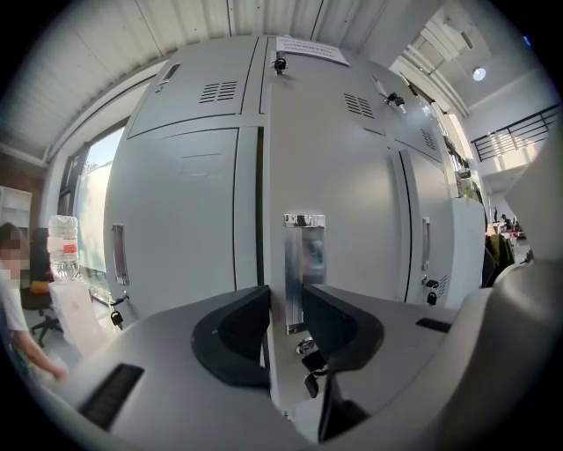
the point at [208, 154] range from camera:
17 cm
nearer the camera, the point at [327, 337] or the point at [374, 140]:
the point at [327, 337]
the point at [208, 154]–the point at [199, 290] distance:
19 cm
the point at [401, 206] distance from lens:
18 cm
lens-to-point at [352, 138] distance:
17 cm
measured depth of the point at [170, 181]:
16 cm
